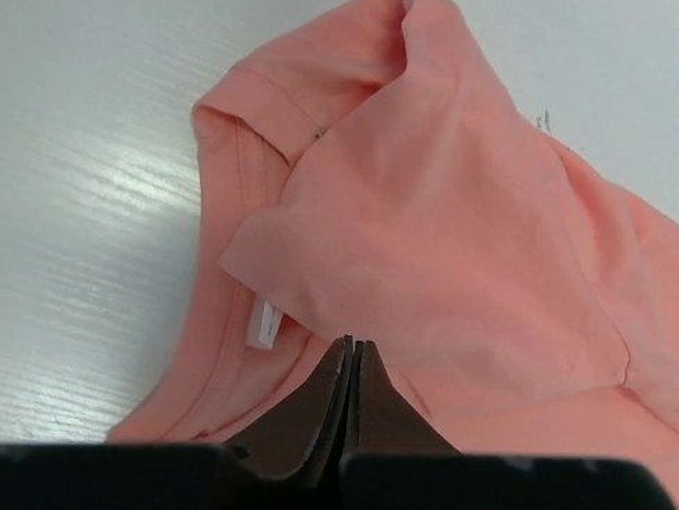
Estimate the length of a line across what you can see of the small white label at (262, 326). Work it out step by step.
Actual span ≈ 2.0 cm
Opposite edges: (256, 346), (270, 304)
Span in the image = √((270 − 256)² + (346 − 304)²) = 44 px
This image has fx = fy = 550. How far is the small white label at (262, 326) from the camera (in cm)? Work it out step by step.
Distance = focal length × actual span ÷ span in the image = 550 × 2.0 ÷ 44 = 25.0 cm
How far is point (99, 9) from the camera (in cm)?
21.5
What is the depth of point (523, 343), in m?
0.273
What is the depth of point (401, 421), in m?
0.088
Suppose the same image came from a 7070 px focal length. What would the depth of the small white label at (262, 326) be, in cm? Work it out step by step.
Distance = focal length × actual span ÷ span in the image = 7070 × 2.0 ÷ 44 = 321.4 cm
